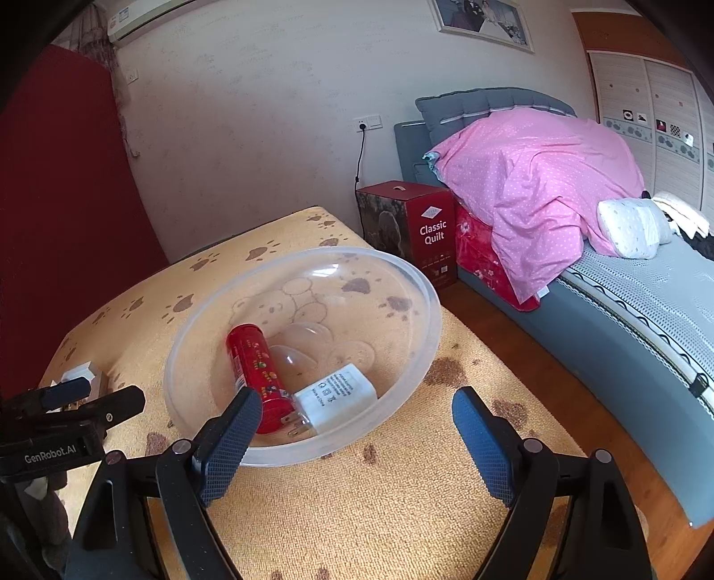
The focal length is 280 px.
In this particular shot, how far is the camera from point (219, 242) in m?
1.453

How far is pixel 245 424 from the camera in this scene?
0.092 metres

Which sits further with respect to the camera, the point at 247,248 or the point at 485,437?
the point at 247,248

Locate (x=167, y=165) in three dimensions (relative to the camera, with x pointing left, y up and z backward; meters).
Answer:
(1.074, 0.836, -1.095)

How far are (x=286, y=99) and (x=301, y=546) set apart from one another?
5.623ft

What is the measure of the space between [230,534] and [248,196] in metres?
1.598

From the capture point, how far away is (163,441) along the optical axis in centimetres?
16.4

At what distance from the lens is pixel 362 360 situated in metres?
0.201

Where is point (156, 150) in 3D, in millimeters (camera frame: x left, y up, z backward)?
(1133, 921, -1018)

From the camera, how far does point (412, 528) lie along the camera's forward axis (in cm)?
10.5

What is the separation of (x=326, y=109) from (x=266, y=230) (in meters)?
1.249

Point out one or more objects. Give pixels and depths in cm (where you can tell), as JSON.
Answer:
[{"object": "clear bowl", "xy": [414, 277]}, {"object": "red tube", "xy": [255, 370], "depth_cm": 17.3}]

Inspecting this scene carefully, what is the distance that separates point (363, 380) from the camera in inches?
6.34

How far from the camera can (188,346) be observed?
0.699ft

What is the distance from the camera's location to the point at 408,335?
214 millimetres

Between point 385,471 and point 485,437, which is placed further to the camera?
point 385,471

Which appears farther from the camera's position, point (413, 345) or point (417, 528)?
point (413, 345)

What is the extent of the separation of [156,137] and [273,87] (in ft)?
2.355
